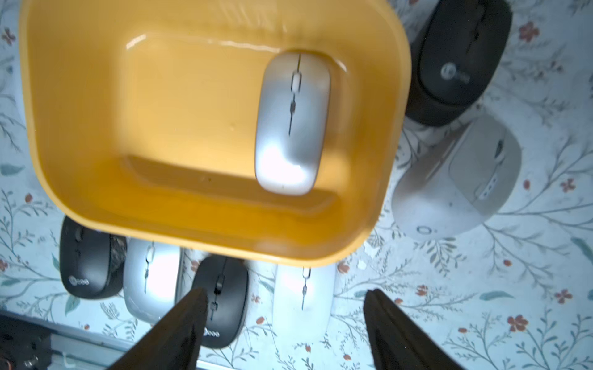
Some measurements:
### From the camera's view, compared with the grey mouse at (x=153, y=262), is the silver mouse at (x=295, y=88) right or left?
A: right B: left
A

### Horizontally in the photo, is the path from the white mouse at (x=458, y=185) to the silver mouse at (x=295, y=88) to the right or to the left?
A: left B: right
A

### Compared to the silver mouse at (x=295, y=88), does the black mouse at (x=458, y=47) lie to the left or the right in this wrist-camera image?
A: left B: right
B

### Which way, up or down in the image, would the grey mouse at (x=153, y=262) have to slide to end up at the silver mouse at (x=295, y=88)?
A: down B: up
B

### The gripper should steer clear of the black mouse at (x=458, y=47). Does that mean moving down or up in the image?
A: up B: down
B

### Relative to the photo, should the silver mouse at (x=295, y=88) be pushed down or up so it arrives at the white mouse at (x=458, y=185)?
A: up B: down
B

